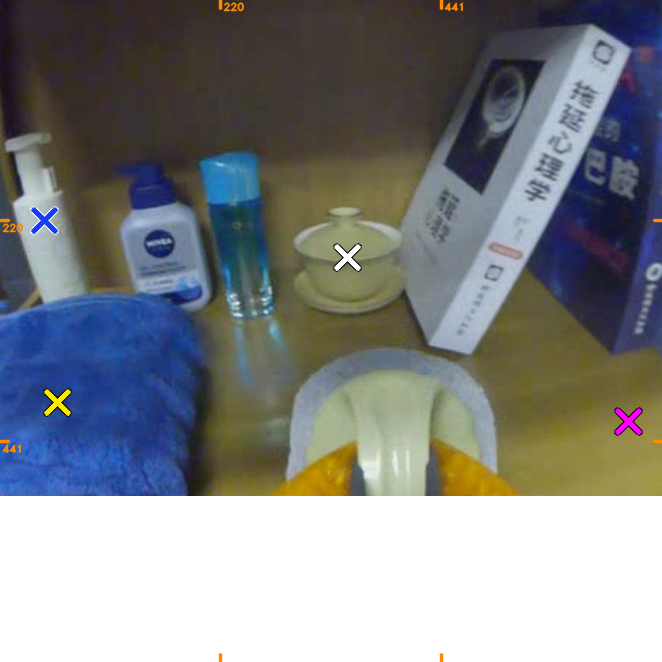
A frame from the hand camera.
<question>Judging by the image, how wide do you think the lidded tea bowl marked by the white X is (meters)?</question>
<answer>0.072</answer>
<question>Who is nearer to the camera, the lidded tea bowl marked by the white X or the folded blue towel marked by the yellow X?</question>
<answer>folded blue towel</answer>
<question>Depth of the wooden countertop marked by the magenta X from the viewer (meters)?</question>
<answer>0.251</answer>
